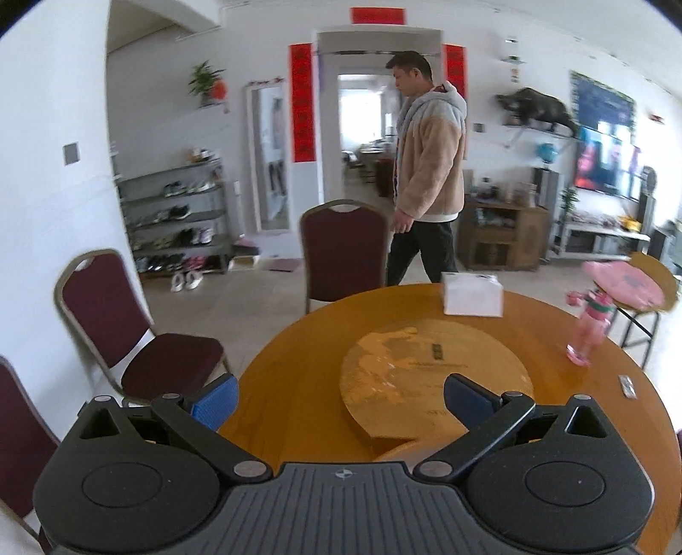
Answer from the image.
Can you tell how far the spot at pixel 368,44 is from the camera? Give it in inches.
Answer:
88.7 inches from the camera.
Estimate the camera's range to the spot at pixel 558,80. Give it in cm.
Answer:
That's 205.6 centimeters.
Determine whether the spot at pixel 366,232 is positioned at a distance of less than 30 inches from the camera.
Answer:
No.
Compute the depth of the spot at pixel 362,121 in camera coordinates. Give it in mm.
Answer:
The spot at pixel 362,121 sits about 3317 millimeters away.
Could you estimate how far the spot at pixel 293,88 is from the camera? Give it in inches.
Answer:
91.5 inches from the camera.
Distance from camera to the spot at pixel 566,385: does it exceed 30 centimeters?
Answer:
Yes.
